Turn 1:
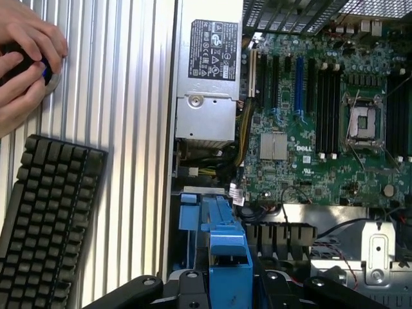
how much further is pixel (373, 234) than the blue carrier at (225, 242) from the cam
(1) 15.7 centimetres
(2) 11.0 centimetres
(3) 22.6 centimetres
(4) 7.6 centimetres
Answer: 3
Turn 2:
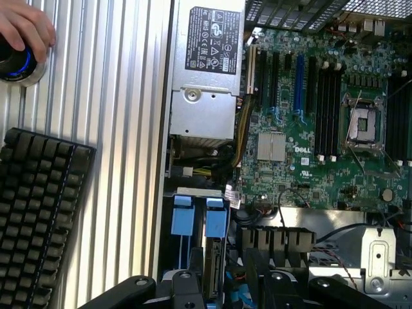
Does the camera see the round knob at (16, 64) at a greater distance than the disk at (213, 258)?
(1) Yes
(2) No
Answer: 1
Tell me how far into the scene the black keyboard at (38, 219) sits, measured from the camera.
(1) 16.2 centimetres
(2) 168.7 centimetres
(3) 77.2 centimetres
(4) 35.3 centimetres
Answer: 4
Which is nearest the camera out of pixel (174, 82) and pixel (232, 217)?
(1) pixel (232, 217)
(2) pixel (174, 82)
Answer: 2
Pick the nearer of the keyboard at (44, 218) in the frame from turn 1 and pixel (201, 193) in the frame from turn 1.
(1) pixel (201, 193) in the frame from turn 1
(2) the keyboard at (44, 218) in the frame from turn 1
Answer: 1
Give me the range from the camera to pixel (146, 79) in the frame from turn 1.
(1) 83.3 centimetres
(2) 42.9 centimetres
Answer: 2
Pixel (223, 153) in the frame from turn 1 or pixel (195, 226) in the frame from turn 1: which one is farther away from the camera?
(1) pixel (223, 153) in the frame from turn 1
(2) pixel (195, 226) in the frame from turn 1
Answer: 1
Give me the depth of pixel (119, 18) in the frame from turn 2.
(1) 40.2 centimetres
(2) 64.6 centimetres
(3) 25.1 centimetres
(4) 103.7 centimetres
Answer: 1
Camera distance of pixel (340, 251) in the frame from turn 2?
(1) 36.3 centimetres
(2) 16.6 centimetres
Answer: 1
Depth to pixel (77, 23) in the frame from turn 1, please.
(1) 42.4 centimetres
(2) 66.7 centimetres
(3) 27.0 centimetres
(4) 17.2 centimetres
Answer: 1
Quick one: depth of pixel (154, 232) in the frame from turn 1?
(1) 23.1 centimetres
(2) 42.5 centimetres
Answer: 2
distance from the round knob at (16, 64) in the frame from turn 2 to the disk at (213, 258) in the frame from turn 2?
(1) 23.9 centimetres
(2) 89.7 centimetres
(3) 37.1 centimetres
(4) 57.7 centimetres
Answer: 3
